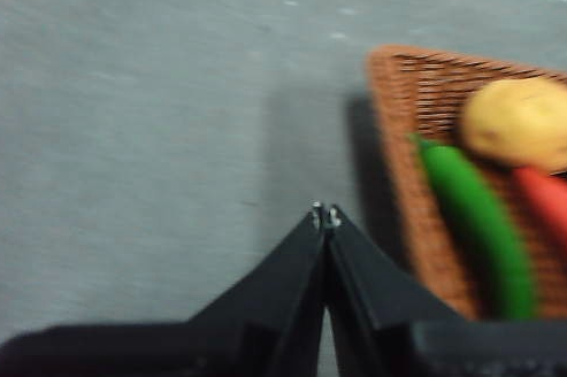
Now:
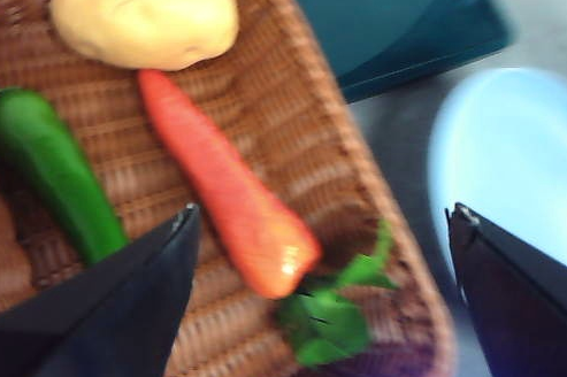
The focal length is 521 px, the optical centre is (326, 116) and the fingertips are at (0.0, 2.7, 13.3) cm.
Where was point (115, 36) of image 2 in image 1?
[514, 123]
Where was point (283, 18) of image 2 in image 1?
out of view
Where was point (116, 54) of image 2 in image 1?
[508, 145]
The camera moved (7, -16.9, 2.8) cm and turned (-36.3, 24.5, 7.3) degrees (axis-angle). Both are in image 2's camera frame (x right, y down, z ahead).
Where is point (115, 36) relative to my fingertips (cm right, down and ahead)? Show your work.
In image 1: (514, 123)
Lens distortion: small
Corrected for the turn = (514, 123) rotated by (36.3, -24.5, -7.3) degrees = (266, -264)
Disparity in y = -264 - 36 = -300 px
Pixels from centre = -264 - 116 = -380 px
Depth = (focal length · move down - pixels from centre · move ahead) / disparity = (521 · (-16.9) - (-380) · 2.8) / (-300) = (-8804.9 - (-1064)) / (-300) = -7740.9 / (-300) = 25.8 cm
Right of the camera = (x - centre x) · depth / focal length = (115 - 326) · 25.8 / 521 = -10.4 cm
Down from the camera = (y - centre y) · depth / focal length = (36 - 116) · 25.8 / 521 = -4.0 cm
Offset = (right, down, depth) - fingertips = (-10.4, -4.0, 25.8) - (0.0, 2.7, 13.3) = (-10.4, -6.7, 12.5) cm
Between the fingers? no
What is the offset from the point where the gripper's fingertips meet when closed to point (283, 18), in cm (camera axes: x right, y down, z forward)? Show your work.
In image 1: out of view, so can't triangulate
Depth by eye ≈ 30.6 cm
Right of the camera = (x - centre x) · depth / focal length = (283 - 326) · 30.6 / 521 = -2.5 cm
Down from the camera = (y - centre y) · depth / focal length = (18 - 116) · 30.6 / 521 = -5.8 cm
Offset = (right, down, depth) - fingertips = (-2.5, -5.8, 30.6) - (0.0, 2.7, 13.3) = (-2.5, -8.5, 17.3) cm
Between the fingers? no
